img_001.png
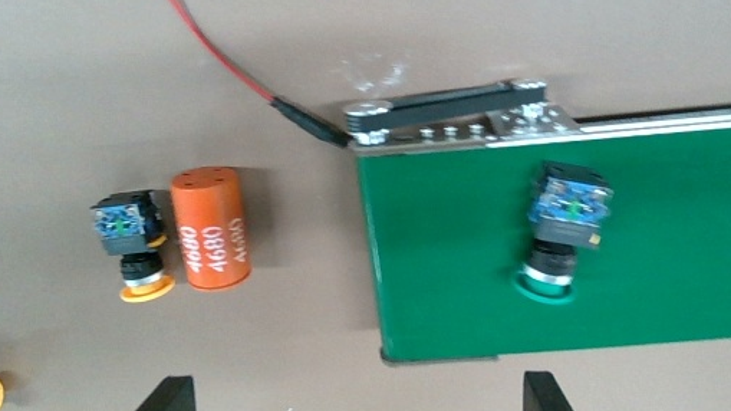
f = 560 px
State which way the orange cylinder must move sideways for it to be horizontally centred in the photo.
right
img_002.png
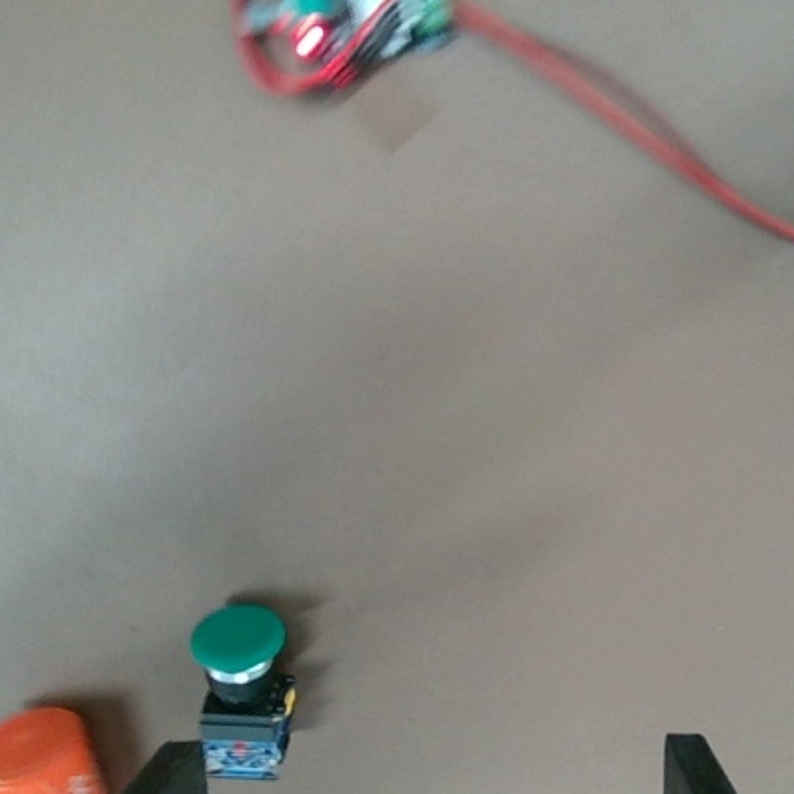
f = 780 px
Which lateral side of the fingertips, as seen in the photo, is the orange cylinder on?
left
